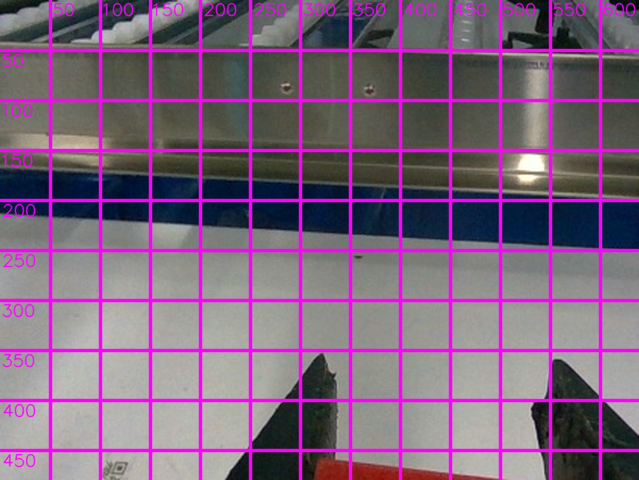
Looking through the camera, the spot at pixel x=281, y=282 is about 490 millimetres away.
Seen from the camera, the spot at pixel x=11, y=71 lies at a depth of 456 millimetres.
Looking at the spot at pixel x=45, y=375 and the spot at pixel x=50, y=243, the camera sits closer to the spot at pixel x=45, y=375.
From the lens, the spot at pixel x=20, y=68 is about 452 millimetres away.
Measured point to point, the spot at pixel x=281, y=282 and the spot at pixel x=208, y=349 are 82 millimetres apart.
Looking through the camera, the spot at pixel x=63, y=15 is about 681 millimetres away.
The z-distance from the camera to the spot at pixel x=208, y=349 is 442 millimetres.
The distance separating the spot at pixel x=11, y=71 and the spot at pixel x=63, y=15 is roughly 262 millimetres.
